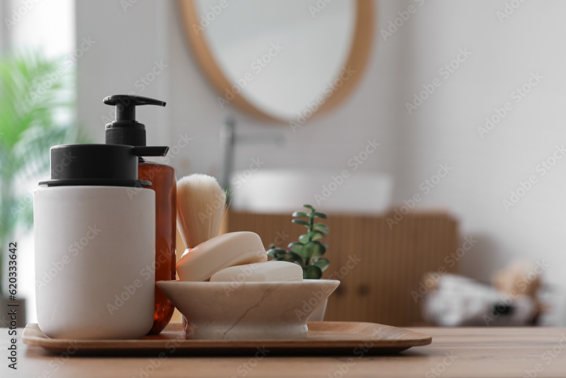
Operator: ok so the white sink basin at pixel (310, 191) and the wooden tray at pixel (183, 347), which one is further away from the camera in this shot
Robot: white sink basin
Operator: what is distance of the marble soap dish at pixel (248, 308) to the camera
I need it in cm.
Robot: 59.2
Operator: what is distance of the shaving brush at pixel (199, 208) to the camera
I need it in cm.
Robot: 66.4
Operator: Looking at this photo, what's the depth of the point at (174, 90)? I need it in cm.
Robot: 227.1
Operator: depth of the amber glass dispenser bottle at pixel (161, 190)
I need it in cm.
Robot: 64.8
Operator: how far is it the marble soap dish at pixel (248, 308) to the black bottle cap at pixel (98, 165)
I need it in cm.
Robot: 14.8
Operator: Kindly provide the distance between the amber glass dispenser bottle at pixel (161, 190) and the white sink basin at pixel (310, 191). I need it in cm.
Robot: 129.3
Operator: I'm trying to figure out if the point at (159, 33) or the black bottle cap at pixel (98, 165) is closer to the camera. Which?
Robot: black bottle cap at pixel (98, 165)
